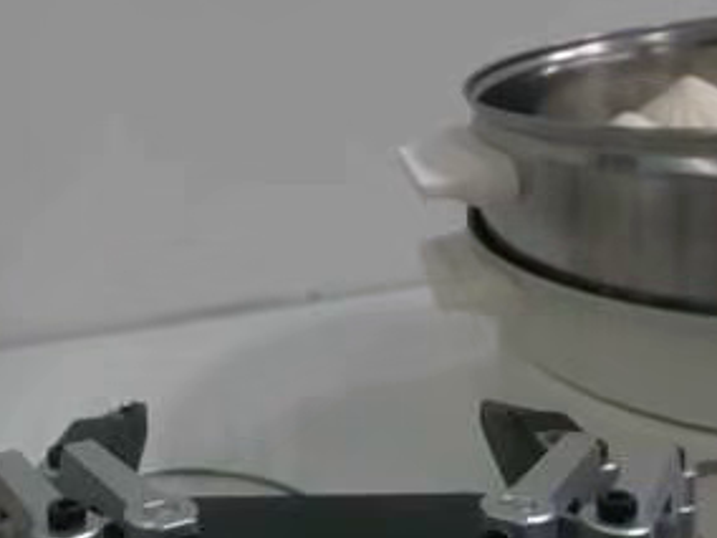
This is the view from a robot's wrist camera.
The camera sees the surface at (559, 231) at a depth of 37.0 cm.
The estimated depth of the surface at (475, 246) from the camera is 43.3 cm.
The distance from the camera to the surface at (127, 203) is 70.2 cm.
